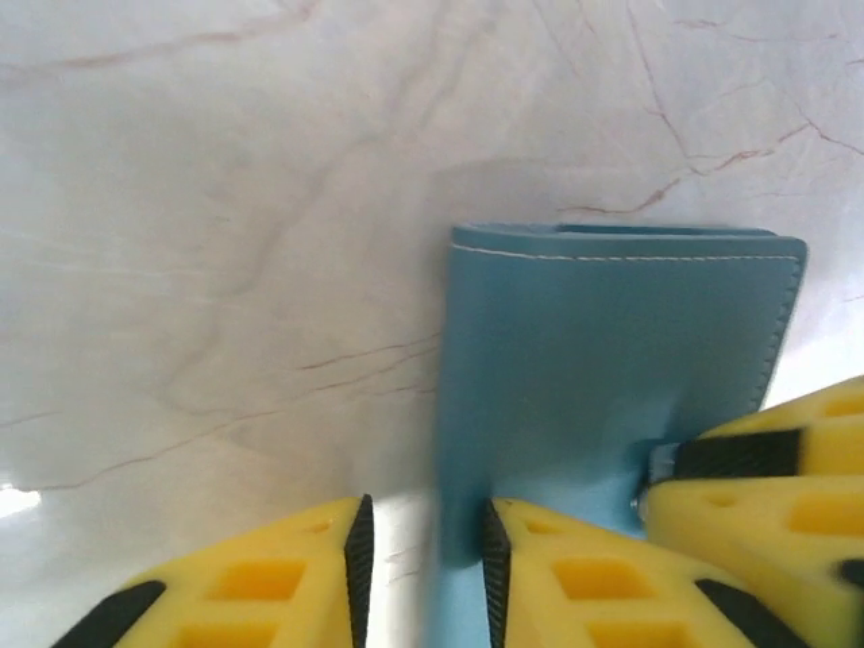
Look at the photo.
(1) Tell me how far the end effector's fingertips are from the teal wallet. [cm] Round it. Write numbers in words.
Solution: Four centimetres
